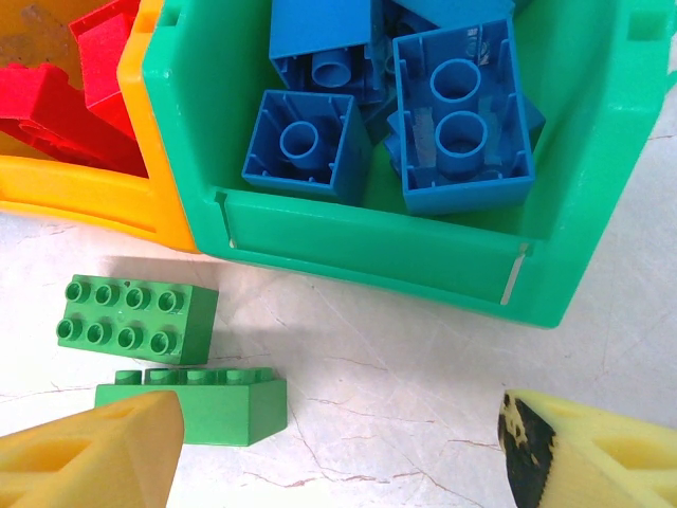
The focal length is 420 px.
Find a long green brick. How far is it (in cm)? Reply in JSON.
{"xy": [156, 322], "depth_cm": 16.6}
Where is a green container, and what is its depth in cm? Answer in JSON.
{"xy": [593, 55], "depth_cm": 9.4}
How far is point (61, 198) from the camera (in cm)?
16.9
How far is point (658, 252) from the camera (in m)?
0.139
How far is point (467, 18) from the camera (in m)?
0.139
